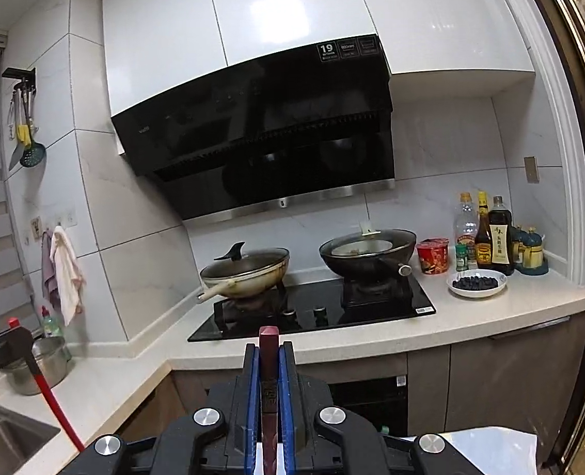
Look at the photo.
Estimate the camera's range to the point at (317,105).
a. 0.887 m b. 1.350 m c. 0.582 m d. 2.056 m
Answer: a.
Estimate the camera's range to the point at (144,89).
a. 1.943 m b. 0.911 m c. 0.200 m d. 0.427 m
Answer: b.
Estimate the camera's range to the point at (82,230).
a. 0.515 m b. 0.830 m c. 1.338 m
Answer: b.
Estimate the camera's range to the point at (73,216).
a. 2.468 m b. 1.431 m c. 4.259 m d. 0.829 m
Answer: d.
